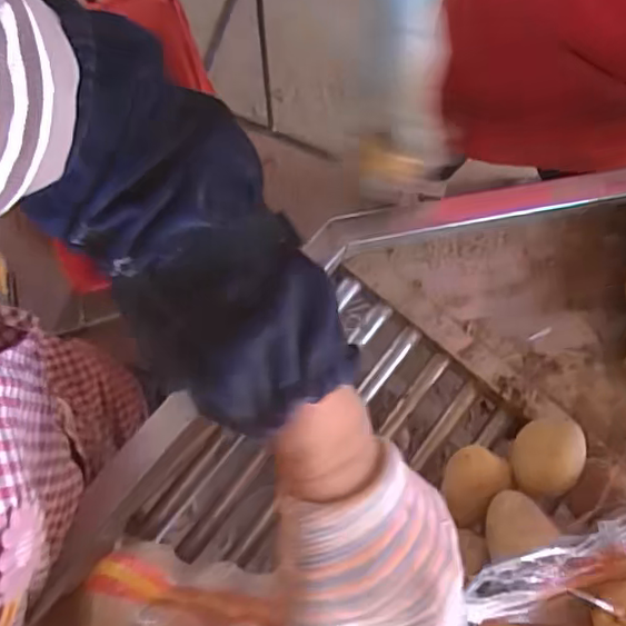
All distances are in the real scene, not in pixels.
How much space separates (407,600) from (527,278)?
36.4cm

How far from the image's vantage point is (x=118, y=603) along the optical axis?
1.417ft

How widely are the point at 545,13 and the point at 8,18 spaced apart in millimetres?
548

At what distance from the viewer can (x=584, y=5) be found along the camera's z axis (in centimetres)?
56.6

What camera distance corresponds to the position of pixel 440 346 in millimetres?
566

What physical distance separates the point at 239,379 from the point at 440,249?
0.332m

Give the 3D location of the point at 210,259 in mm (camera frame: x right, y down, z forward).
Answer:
(-46, -26, 302)

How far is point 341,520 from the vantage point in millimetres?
299

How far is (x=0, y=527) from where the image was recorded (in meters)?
0.281

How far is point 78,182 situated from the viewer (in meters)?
0.286

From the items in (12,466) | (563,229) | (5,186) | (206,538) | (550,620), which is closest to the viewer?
(5,186)

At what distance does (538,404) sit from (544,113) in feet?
1.113

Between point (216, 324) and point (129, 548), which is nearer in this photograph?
point (216, 324)

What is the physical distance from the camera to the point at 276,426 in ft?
0.966

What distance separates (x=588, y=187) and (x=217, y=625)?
431mm

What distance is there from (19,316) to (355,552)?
0.238 meters

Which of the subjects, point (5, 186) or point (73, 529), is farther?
point (73, 529)

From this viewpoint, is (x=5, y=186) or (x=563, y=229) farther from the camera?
(x=563, y=229)

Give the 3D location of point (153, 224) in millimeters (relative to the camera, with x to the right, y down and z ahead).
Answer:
(-71, -41, 296)

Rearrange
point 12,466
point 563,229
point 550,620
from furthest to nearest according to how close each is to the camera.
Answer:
point 563,229, point 550,620, point 12,466

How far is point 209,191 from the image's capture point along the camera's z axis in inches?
11.84

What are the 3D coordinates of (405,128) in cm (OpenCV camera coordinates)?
(6.4, -12.9, 44.2)

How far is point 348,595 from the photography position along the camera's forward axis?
0.295 m
